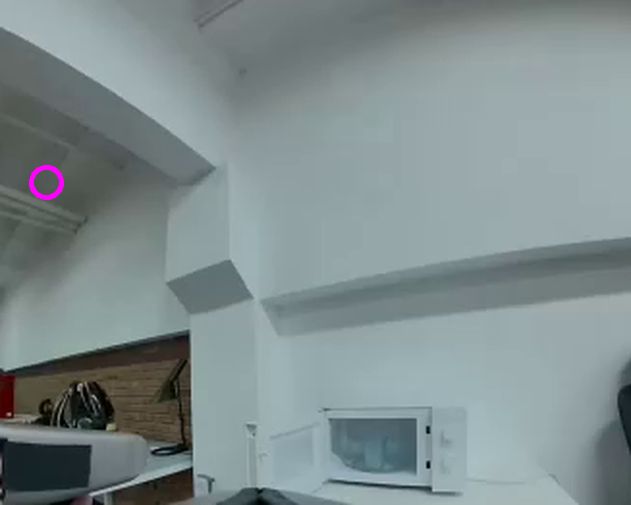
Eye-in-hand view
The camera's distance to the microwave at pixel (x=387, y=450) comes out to 73.0 centimetres.
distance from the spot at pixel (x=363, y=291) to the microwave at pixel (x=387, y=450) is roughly 64.1 centimetres
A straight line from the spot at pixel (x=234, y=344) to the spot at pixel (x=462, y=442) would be 93.1 centimetres long.
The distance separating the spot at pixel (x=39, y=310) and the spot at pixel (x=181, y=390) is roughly 273.5 centimetres.
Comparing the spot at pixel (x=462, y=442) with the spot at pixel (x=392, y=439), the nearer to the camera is the spot at pixel (x=462, y=442).
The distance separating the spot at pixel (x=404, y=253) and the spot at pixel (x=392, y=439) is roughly 63.1 centimetres.
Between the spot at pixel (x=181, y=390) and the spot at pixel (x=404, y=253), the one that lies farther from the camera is the spot at pixel (x=181, y=390).
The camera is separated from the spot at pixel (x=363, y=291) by 122.3 centimetres.
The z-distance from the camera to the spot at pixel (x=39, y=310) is 246.6 centimetres.
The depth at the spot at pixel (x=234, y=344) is 116.9 centimetres.
